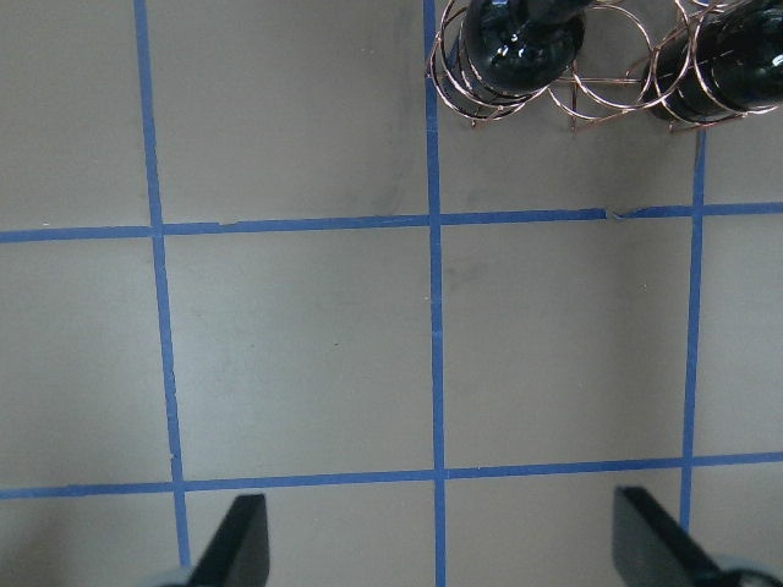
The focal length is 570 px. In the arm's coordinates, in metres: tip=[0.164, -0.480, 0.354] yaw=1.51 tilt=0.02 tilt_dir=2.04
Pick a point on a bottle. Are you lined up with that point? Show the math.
Bottle: pixel (740, 39)
Spot straight below the gripper: (400, 326)
Offset right in the picture ≈ 0.212 m
Offset up in the picture ≈ 0.199 m
Picture right, in the arm's axes = (cos(yaw), sin(yaw)) = (cos(1.51), sin(1.51)) = (0.061, 0.998)
Picture up, in the arm's axes = (-sin(yaw), cos(yaw)) = (-0.998, 0.061)
Move = offset right × picture right + offset up × picture up = 0.212 × (0.061, 0.998) + 0.199 × (-0.998, 0.061) = (-0.186, 0.224) m
Goal = tip + move = (0.164, -0.480) + (-0.186, 0.224) = (-0.022, -0.256) m
Length of the move = √((-0.186)² + 0.224²) = 0.291 m
Lined up (within 0.02 m)? 0.291 ≥ 0.02, so no
